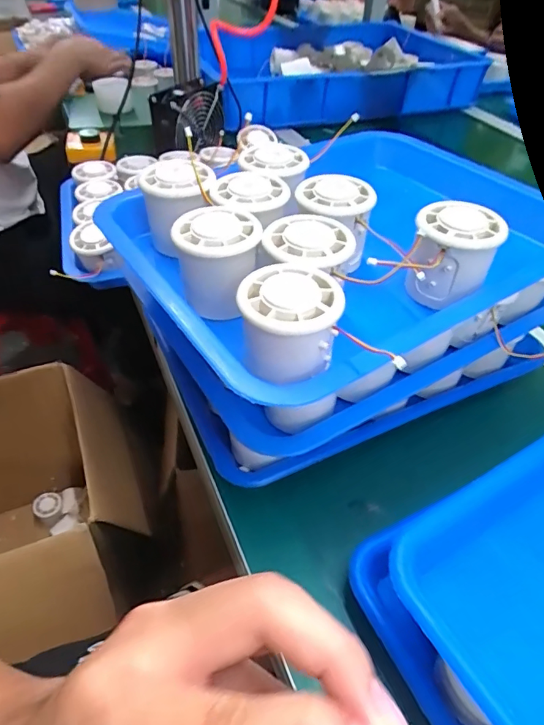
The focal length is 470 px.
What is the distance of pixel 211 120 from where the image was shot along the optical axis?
2.524ft

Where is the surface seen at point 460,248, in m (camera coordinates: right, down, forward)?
(0.120, -0.072, 0.299)

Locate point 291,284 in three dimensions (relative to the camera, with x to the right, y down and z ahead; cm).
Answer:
(1.1, -4.3, 26.0)

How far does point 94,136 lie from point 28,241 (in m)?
0.286

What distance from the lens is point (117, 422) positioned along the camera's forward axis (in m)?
1.076

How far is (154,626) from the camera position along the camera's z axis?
149mm

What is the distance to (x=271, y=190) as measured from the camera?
0.347 metres

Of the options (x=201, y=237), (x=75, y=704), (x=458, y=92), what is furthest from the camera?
(x=458, y=92)

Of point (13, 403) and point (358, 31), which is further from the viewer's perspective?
point (358, 31)

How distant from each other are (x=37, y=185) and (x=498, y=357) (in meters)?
0.963

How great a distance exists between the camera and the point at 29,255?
87.1 cm

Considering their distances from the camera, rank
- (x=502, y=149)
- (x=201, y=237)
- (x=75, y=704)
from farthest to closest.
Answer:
(x=502, y=149) > (x=201, y=237) > (x=75, y=704)

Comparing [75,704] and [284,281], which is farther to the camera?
[284,281]

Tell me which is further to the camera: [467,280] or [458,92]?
[458,92]

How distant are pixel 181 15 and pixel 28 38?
626mm

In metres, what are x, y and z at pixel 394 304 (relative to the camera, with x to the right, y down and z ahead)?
(0.087, -0.041, 0.334)

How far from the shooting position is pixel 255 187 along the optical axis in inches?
13.51

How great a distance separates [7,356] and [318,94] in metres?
1.163

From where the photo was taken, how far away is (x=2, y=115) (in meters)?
0.758

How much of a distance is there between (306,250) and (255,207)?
0.066m

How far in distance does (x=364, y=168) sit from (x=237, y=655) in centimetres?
48.9

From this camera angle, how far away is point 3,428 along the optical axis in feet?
3.034

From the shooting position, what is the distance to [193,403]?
0.450 meters
